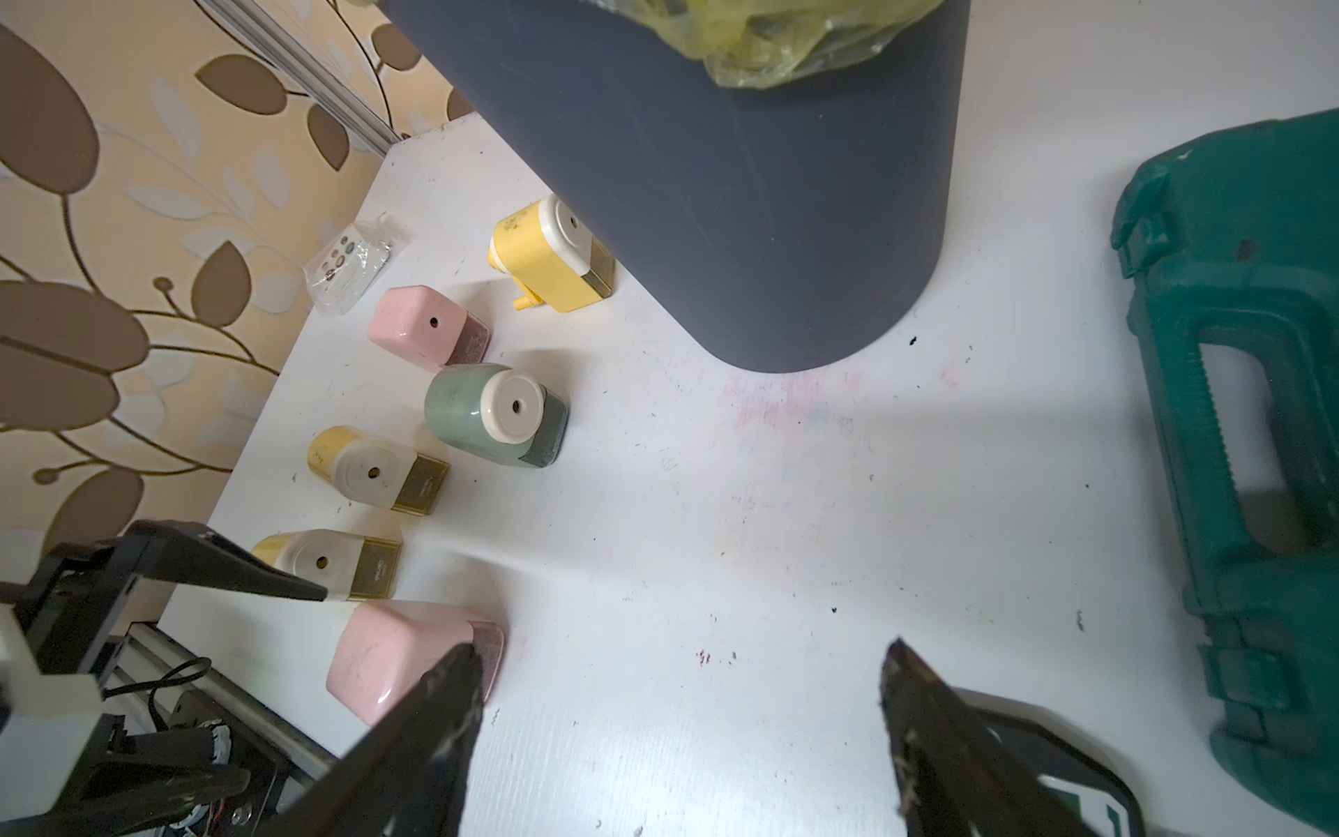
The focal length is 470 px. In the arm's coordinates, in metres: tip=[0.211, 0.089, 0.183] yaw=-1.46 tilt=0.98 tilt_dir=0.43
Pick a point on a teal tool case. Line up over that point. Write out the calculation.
Teal tool case: at (1224, 231)
Spot straight below the gripper: (833, 663)
Error right in the image ≈ 0.179 m
Error up in the image ≈ 0.146 m
Image right, in the arm's axes = (cos(yaw), sin(yaw)) = (cos(-1.46), sin(-1.46)) = (0.111, -0.994)
Image up, in the arm's axes = (-sin(yaw), cos(yaw)) = (0.994, 0.111)
Move = error right × image right + error up × image up = 0.179 × (0.111, -0.994) + 0.146 × (0.994, 0.111) = (0.165, -0.162) m
New position = tip + move = (0.211, 0.089) + (0.165, -0.162) = (0.376, -0.073) m
Length of the move = √(0.165² + (-0.162)²) = 0.231 m
Already lined up (within 0.02 m)? 0.231 ≥ 0.02, so no
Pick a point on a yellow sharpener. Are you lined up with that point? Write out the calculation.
Yellow sharpener: at (546, 248)
Spot straight below the gripper: (833, 663)
Error right in the image ≈ -0.167 m
Error up in the image ≈ 0.262 m
Image right, in the arm's axes = (cos(yaw), sin(yaw)) = (cos(-1.46), sin(-1.46)) = (0.111, -0.994)
Image up, in the arm's axes = (-sin(yaw), cos(yaw)) = (0.994, 0.111)
Move = error right × image right + error up × image up = -0.167 × (0.111, -0.994) + 0.262 × (0.994, 0.111) = (0.242, 0.195) m
New position = tip + move = (0.211, 0.089) + (0.242, 0.195) = (0.453, 0.284) m
Length of the move = √(0.242² + 0.195²) = 0.311 m
Lined up (within 0.02 m)? 0.311 ≥ 0.02, so no
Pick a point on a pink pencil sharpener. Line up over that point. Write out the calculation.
Pink pencil sharpener: at (420, 326)
Spot straight below the gripper: (833, 663)
Error right in the image ≈ -0.307 m
Error up in the image ≈ 0.240 m
Image right, in the arm's axes = (cos(yaw), sin(yaw)) = (cos(-1.46), sin(-1.46)) = (0.111, -0.994)
Image up, in the arm's axes = (-sin(yaw), cos(yaw)) = (0.994, 0.111)
Move = error right × image right + error up × image up = -0.307 × (0.111, -0.994) + 0.240 × (0.994, 0.111) = (0.204, 0.332) m
New position = tip + move = (0.211, 0.089) + (0.204, 0.332) = (0.415, 0.421) m
Length of the move = √(0.204² + 0.332²) = 0.390 m
Already lined up (within 0.02 m)? 0.390 ≥ 0.02, so no
